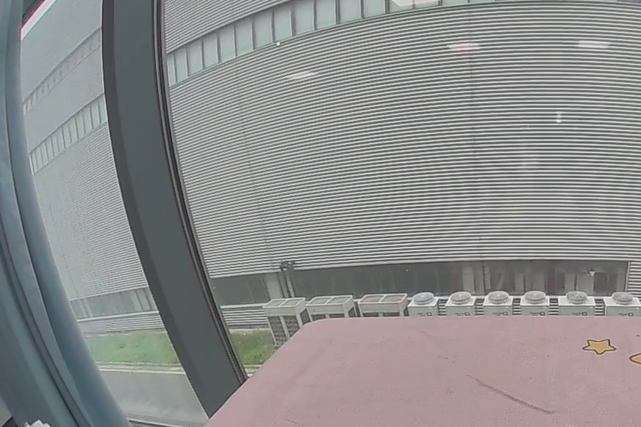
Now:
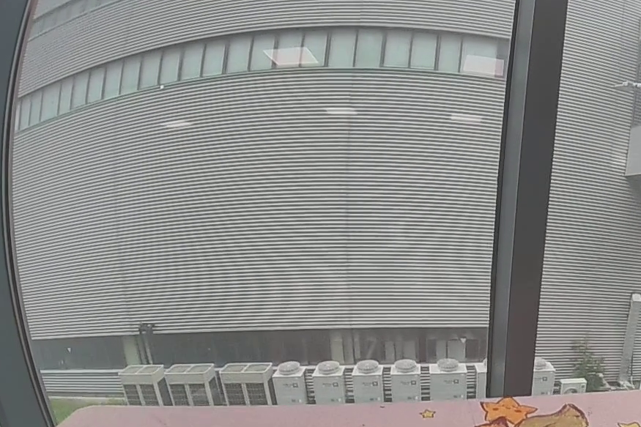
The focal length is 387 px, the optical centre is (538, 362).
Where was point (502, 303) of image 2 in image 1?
out of view
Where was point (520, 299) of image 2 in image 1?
out of view
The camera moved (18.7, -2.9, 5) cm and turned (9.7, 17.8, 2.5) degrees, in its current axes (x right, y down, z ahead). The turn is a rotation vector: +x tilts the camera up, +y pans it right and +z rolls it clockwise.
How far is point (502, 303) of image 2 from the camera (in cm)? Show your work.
Match in image 1: out of view, so can't triangulate
Depth by eye ≈ 81.0 cm
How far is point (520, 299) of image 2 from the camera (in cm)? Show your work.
Match in image 1: out of view, so can't triangulate
Depth by eye ≈ 78.8 cm
